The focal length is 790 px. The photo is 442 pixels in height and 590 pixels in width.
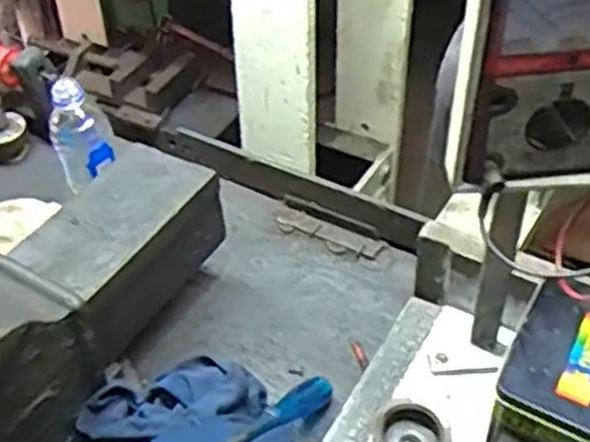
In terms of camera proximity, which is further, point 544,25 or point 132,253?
point 132,253

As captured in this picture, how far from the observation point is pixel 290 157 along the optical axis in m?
1.03

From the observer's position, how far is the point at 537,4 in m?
0.46

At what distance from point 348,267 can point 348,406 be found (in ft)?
0.62

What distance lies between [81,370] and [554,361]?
13.84 inches

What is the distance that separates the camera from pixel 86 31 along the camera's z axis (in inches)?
61.55

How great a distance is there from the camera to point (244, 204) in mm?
918

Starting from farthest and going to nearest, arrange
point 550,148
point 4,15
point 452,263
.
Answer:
point 4,15
point 452,263
point 550,148

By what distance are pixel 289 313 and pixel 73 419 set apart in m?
0.27

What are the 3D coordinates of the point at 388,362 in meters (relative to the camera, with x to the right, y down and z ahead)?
(0.083, 0.128, 0.742)

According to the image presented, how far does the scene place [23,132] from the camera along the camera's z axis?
97.6cm

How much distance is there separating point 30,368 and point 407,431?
0.31 meters

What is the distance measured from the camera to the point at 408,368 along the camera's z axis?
0.73 meters

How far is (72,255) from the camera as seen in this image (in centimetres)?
67.5

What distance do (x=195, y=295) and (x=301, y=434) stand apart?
0.20 metres

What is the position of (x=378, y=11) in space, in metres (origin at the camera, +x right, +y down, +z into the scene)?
(0.122, -0.309, 1.165)

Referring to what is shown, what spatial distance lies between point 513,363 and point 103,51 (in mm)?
998

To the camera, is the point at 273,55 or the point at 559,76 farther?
the point at 273,55

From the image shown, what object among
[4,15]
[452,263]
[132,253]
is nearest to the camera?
[132,253]

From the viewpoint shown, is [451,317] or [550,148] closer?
[550,148]

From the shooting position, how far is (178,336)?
79.4 cm

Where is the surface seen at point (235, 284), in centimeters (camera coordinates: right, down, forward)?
(-6.5, 6.7, 84.9)

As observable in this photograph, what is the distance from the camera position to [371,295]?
2.751ft
